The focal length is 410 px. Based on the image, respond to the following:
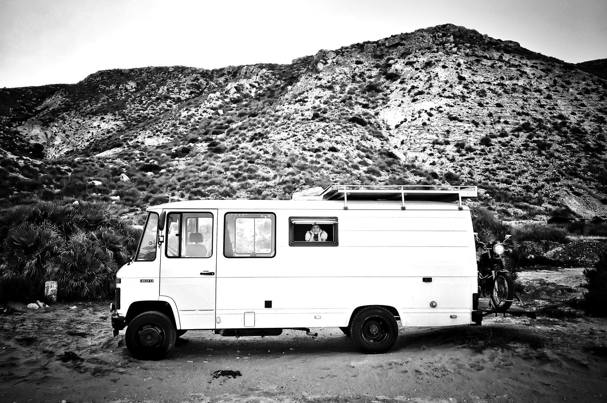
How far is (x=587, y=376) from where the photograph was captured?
6.35m

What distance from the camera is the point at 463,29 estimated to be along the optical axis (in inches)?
2456

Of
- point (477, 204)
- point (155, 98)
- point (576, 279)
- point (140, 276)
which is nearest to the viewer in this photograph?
point (140, 276)

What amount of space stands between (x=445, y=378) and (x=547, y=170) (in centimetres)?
3777

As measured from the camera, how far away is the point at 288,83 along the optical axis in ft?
203

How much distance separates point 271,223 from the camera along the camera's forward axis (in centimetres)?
772

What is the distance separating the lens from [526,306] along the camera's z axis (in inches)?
454

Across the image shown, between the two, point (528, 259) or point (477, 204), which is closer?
point (528, 259)

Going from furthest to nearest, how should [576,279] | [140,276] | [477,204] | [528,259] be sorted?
[477,204] > [528,259] > [576,279] > [140,276]

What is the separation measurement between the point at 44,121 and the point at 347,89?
4488 cm

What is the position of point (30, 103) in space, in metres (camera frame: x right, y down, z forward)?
(-45.48, -16.31, 67.88)

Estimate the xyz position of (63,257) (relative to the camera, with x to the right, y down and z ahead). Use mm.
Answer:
(-7410, 1725, 12602)

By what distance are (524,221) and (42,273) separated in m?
28.8

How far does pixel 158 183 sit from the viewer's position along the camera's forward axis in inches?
1323

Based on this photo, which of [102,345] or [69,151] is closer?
[102,345]

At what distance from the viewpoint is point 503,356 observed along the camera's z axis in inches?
284

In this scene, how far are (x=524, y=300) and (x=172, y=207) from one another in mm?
10873

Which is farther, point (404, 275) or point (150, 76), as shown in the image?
point (150, 76)

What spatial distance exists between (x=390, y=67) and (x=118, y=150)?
3794 cm

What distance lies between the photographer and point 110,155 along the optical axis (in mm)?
43969

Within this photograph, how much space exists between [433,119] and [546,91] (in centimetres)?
1577

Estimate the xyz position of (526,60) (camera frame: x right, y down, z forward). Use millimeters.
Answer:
(30158, -19128, 55219)

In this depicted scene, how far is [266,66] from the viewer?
70062 millimetres
